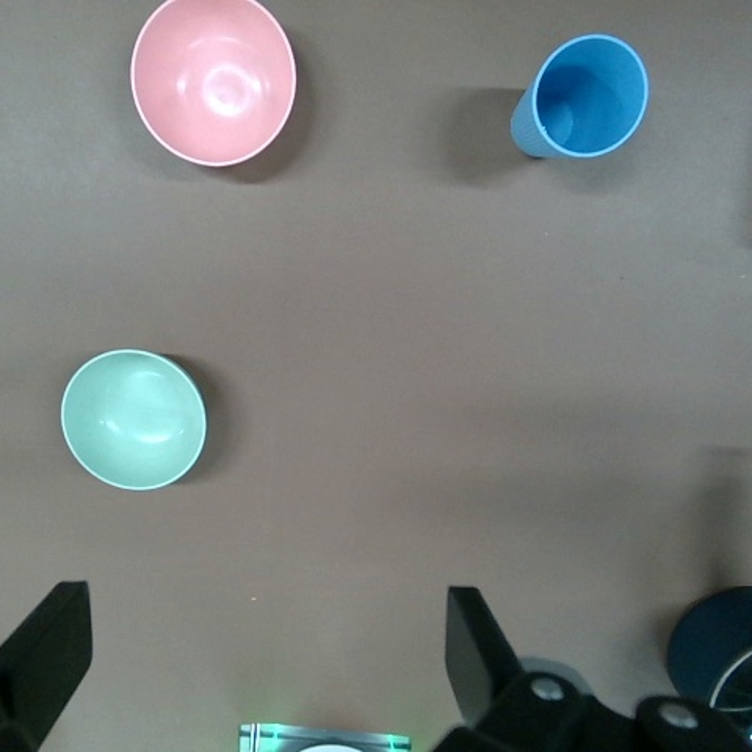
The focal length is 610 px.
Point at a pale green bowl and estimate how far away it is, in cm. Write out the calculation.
Pixel: (133, 419)
Edge pixels: (61, 419), (207, 419)
Apparent size = 207 - 61 = 146 px
True size ~ 13.5 cm
Depth = focal length * true size / apparent size = 610 * 13.5 / 146 = 56.4 cm
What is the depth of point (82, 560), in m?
0.652
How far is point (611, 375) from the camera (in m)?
0.585
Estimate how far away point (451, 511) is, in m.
0.622
